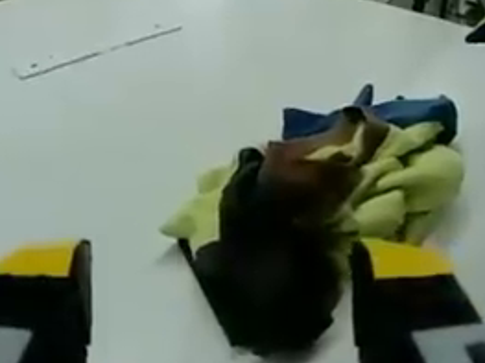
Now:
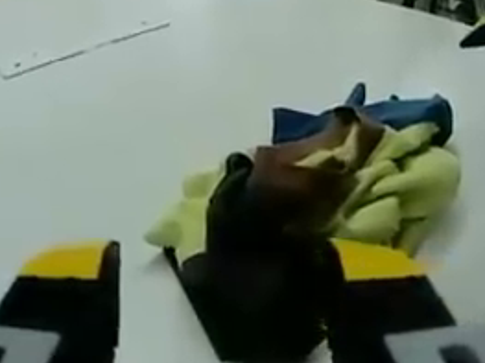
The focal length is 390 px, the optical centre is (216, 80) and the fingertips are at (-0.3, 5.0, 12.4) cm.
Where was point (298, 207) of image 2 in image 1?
[307, 200]
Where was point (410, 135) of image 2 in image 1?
[414, 133]
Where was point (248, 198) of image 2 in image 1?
[259, 191]
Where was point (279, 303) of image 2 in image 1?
[288, 289]
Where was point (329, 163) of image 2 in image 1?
[336, 157]
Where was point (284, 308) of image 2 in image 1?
[292, 296]
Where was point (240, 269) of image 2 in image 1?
[251, 260]
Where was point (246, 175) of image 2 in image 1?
[257, 169]
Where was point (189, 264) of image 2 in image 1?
[202, 253]
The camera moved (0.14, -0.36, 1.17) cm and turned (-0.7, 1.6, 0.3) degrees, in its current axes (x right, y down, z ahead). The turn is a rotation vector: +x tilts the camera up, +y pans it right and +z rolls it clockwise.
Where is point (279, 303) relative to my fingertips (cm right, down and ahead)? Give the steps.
Match in image 1: (288, 289)
Lens distortion: too large to triangulate
Estimated depth ≈ 16.0 cm
Right of the camera ≈ 2.9 cm
Down from the camera ≈ 10.5 cm
Offset = (right, down, depth) - fingertips = (2.9, 10.5, 16.0) - (-0.3, 5.0, 12.4) = (3.2, 5.5, 3.6) cm
Between the fingers? no
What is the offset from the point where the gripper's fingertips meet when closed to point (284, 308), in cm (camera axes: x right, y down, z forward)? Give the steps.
Match in image 1: (292, 296)
Lens distortion: too large to triangulate
Estimated depth ≈ 15.9 cm
Right of the camera ≈ 3.2 cm
Down from the camera ≈ 10.8 cm
Offset = (right, down, depth) - fingertips = (3.2, 10.8, 15.9) - (-0.3, 5.0, 12.4) = (3.5, 5.8, 3.5) cm
Between the fingers? no
